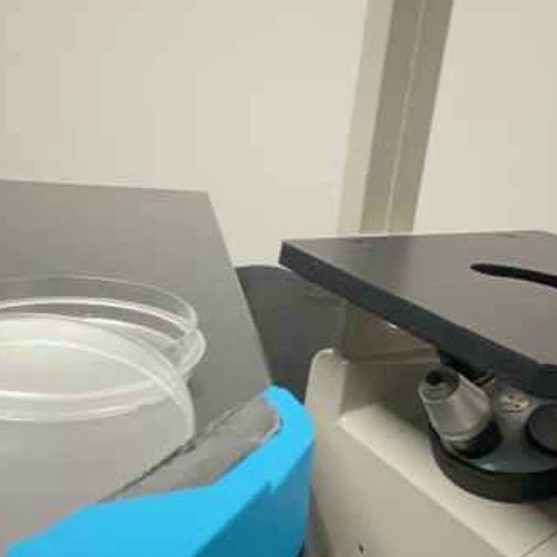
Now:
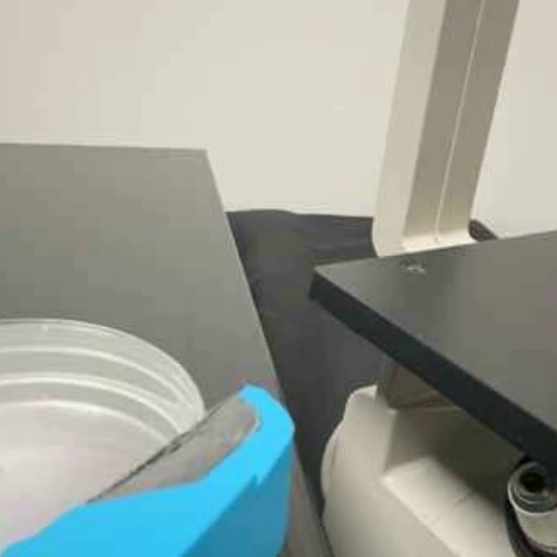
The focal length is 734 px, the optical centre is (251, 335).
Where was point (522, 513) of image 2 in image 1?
[427, 403]
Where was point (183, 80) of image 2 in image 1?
[190, 151]
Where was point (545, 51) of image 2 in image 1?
[511, 132]
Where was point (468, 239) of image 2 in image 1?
[410, 234]
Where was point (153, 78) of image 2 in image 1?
[163, 149]
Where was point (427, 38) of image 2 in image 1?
[372, 79]
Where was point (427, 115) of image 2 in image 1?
[374, 138]
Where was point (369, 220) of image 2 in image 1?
hidden
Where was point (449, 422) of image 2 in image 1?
[392, 375]
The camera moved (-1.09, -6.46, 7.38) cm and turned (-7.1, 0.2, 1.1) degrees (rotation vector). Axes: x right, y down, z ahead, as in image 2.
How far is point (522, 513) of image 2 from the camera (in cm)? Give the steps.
Same point in image 1: (427, 403)
Lens distortion: small
Without the rotation = (427, 403) rotated by (7.1, -0.2, -1.1) degrees = (424, 308)
Shift in y = 308 - 513 = -205 px
Pixels from centre = 308 - 335 = -27 px
Depth = (focal length · move down - pixels from centre · move ahead) / shift = (734 · (-6.46) - (-27) · 7.38) / (-205) = (-4741.64 - (-199.26)) / (-205) = -4542.38 / (-205) = 22.2 cm
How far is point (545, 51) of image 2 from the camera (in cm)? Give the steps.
Same point in image 1: (511, 132)
Lens distortion: small
Without the rotation = (511, 132) rotated by (7.1, -0.2, -1.1) degrees = (514, 25)
Shift in x = 514 - 545 = -31 px
Pixels from centre = 514 - 251 = 263 px
Depth = (focal length · move right - pixels from centre · move ahead) / shift = (734 · (-1.09) - 263 · 7.38) / (-31) = (-800.06 - 1940.94) / (-31) = -2741 / (-31) = 88.4 cm
